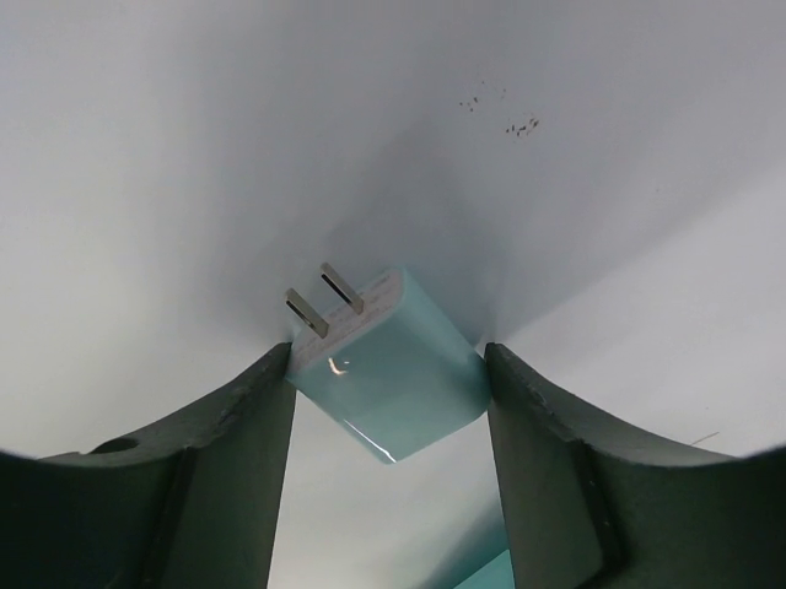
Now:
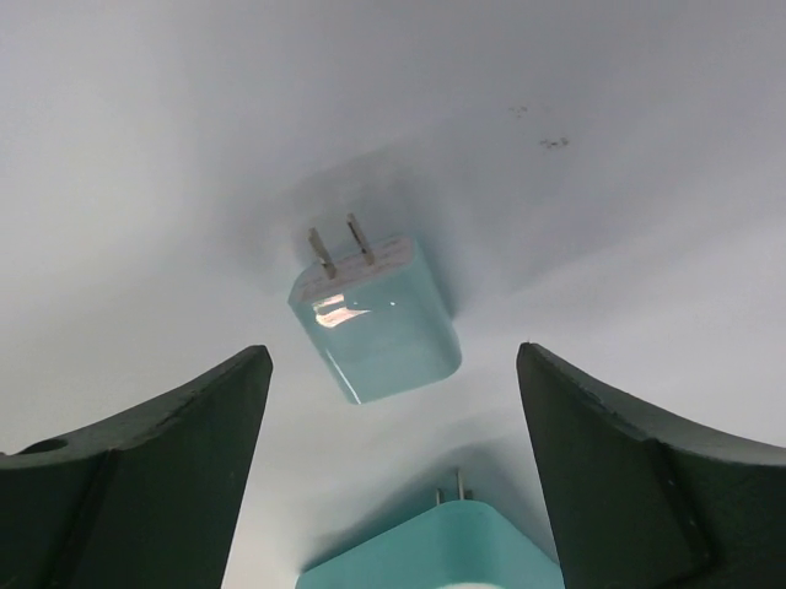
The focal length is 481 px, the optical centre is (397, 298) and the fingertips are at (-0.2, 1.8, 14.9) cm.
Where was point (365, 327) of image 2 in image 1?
[370, 382]
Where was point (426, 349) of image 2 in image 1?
[444, 391]
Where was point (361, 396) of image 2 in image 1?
[393, 454]
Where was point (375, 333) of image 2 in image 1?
[383, 386]
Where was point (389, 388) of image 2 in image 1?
[419, 440]
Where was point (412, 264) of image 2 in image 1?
[401, 304]
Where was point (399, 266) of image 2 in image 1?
[389, 309]
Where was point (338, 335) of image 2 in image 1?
[344, 397]
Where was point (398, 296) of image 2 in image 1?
[396, 341]
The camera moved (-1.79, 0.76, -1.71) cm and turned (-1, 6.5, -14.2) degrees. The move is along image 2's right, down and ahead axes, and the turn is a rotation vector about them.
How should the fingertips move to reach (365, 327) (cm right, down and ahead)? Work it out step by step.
Same point in image 1: (370, 382)
Lens distortion: small
Without the rotation = (370, 382) rotated by (1, -6.5, 14.2) degrees = (296, 359)
Disparity in x = 296 - 365 = -69 px
Pixels from centre = 296 - 397 = -101 px
Depth = (focal length · move right - pixels from centre · move ahead) / disparity = (481 · (-1.79) - (-101) · (-1.71)) / (-69) = (-860.99 - 172.71) / (-69) = -1033.7 / (-69) = 15.0 cm
Right of the camera = (x - centre x) · depth / focal length = (365 - 397) · 15.0 / 481 = -1.0 cm
Down from the camera = (y - centre y) · depth / focal length = (327 - 298) · 15.0 / 481 = 0.9 cm
From the fingertips = (right, down, depth) - fingertips = (-1.0, 0.9, 15.0) - (-0.2, 1.8, 14.9) = (-0.8, -0.9, 0.1) cm
Between the fingers? maybe
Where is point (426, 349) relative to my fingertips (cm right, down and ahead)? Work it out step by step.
Same point in image 1: (444, 391)
Lens distortion: small
Without the rotation = (444, 391) rotated by (1, -6.5, 14.2) degrees = (367, 384)
Disparity in x = 367 - 426 = -59 px
Pixels from centre = 367 - 397 = -30 px
Depth = (focal length · move right - pixels from centre · move ahead) / disparity = (481 · (-1.79) - (-30) · (-1.71)) / (-59) = (-860.99 - 51.3) / (-59) = -912.29 / (-59) = 15.5 cm
Right of the camera = (x - centre x) · depth / focal length = (426 - 397) · 15.5 / 481 = 0.9 cm
Down from the camera = (y - centre y) · depth / focal length = (349 - 298) · 15.5 / 481 = 1.6 cm
From the fingertips = (right, down, depth) - fingertips = (0.9, 1.6, 15.5) - (-0.2, 1.8, 14.9) = (1.1, -0.2, 0.6) cm
Between the fingers? yes
